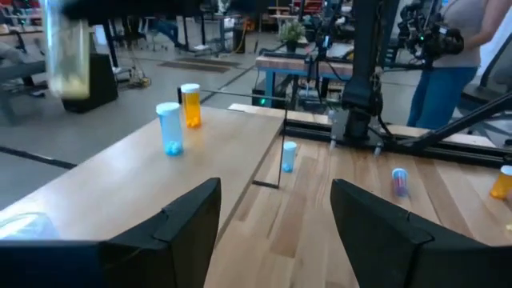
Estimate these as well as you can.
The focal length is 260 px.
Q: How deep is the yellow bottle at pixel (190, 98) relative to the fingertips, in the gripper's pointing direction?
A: It's 280 mm.
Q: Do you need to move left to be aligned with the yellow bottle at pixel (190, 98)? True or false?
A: True.
